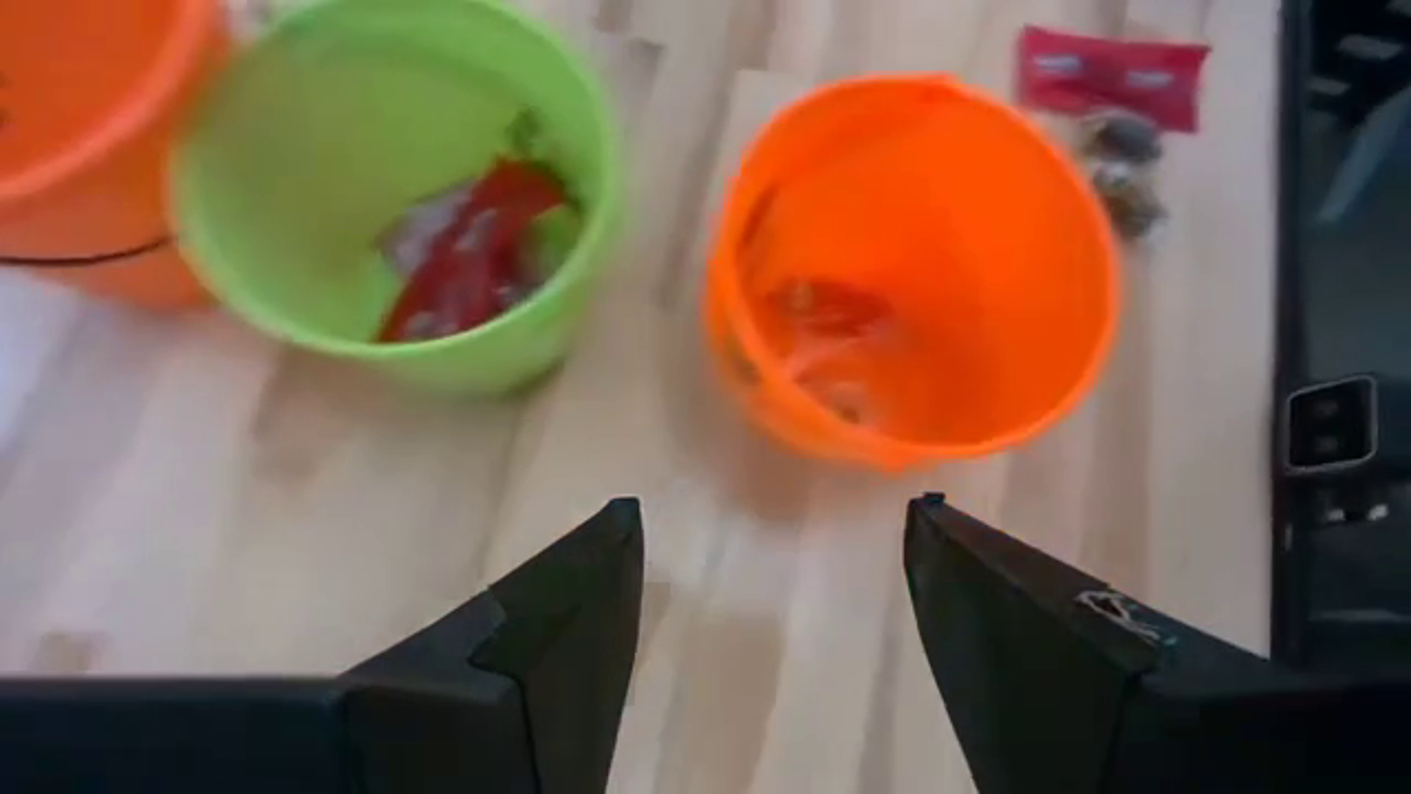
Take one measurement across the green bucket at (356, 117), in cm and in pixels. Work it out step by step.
True span ≈ 14.5 cm
Edges: (196, 109), (609, 242)
Apparent span = sqrt((609 - 196)^2 + (242 - 109)^2) = 434 px
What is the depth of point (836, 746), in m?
0.314
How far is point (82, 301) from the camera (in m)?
0.335
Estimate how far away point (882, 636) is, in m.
0.327
